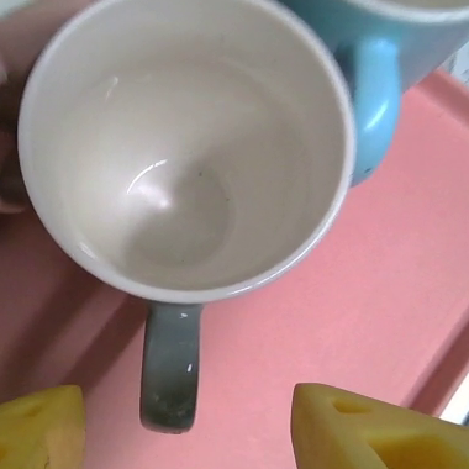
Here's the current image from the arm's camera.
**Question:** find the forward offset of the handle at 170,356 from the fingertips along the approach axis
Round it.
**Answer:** 3 cm

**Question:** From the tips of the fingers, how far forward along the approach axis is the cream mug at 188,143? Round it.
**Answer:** 8 cm

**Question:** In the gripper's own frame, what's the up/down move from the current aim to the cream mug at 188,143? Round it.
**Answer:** up 3 cm

